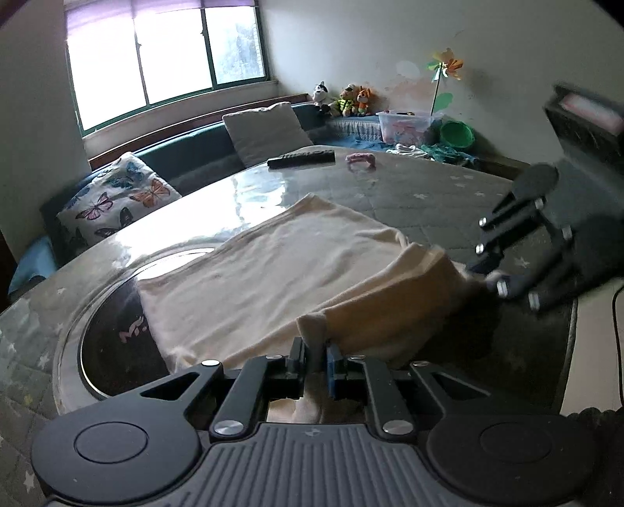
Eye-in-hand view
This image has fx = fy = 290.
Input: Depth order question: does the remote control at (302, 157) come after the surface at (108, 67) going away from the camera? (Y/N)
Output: N
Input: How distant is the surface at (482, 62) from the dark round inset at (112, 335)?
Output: 2206 mm
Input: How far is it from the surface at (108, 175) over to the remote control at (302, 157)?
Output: 1326 mm
